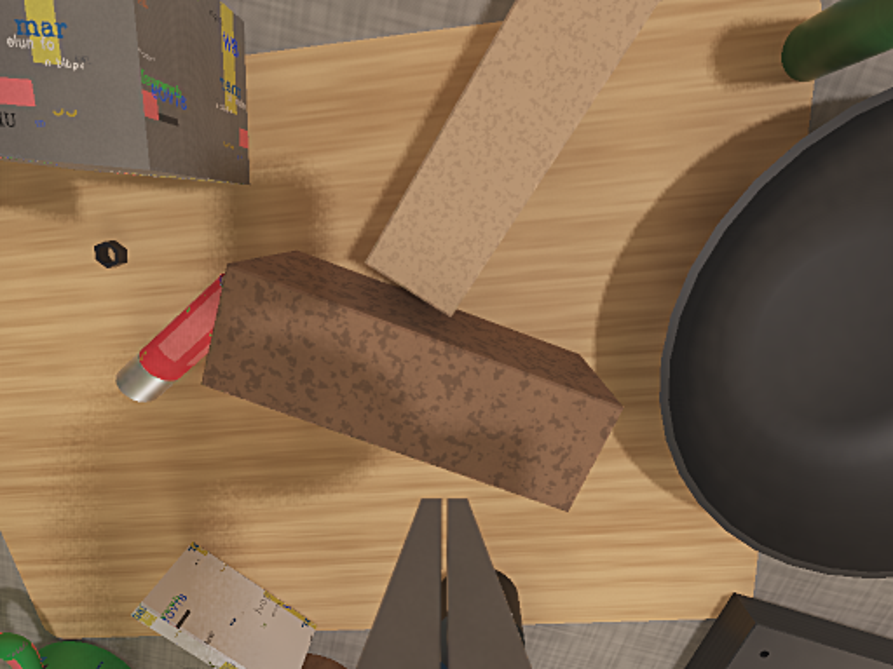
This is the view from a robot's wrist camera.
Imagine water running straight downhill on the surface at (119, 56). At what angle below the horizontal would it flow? 0°
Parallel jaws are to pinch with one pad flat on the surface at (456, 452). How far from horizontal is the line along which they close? 90°
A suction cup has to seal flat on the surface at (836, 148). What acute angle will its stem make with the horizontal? 43°
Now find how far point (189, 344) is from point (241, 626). 5 inches
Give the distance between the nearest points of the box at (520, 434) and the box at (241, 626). 5 inches
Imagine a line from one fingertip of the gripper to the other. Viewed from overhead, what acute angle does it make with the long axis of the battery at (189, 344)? 39°
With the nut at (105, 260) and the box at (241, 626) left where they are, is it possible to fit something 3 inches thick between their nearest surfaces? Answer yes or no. yes
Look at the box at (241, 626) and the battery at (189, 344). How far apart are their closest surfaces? 3 inches
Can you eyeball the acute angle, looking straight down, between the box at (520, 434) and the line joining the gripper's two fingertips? 20°
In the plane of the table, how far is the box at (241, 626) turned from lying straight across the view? 41°
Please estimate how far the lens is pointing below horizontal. 74°
